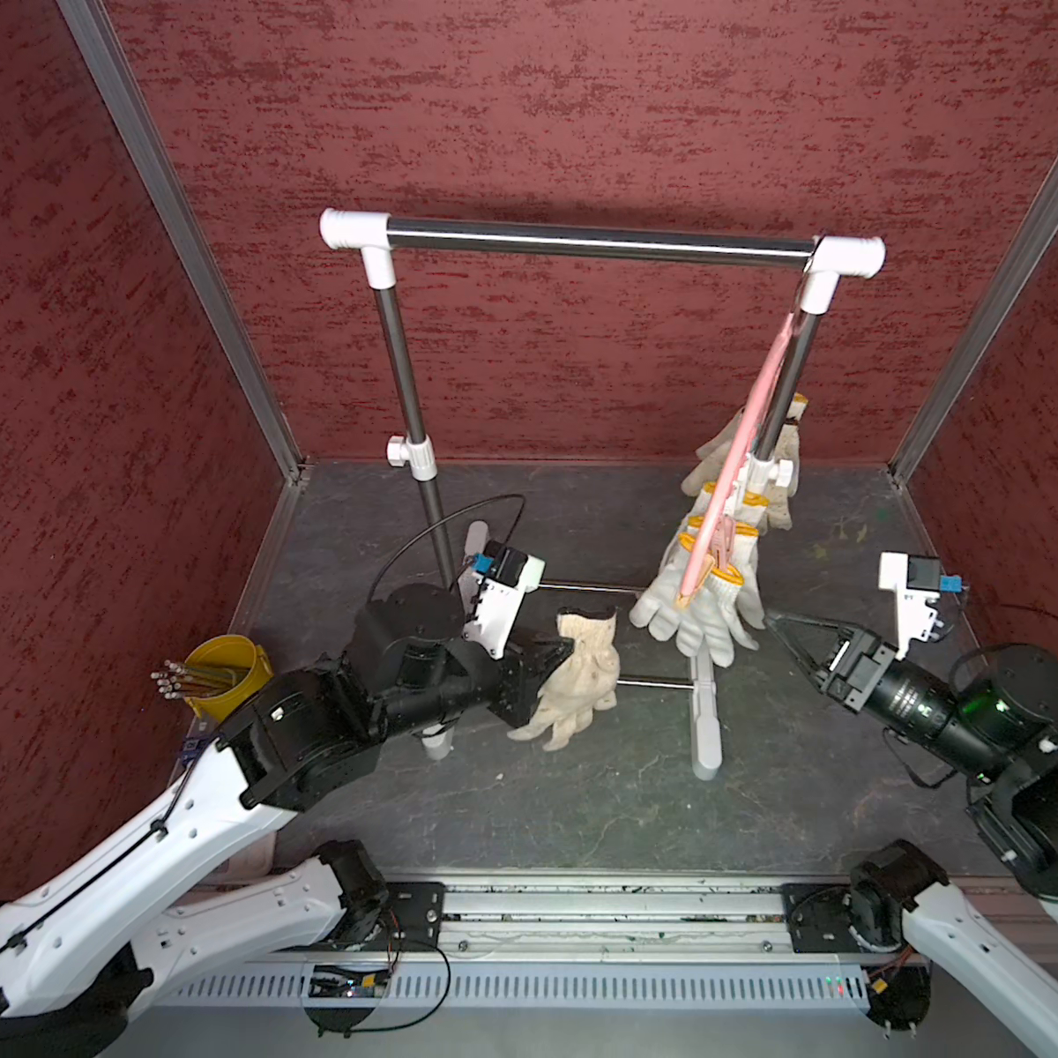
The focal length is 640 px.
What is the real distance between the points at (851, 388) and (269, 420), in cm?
104.1
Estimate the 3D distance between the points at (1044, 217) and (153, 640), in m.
1.346
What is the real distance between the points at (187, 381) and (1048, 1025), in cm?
121.1
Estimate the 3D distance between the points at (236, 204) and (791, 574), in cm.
101.0
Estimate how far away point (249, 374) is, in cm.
107.6
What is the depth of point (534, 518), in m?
1.152
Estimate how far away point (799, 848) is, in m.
0.810
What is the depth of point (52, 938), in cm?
38.8
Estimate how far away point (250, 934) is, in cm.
55.2
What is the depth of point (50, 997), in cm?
38.8
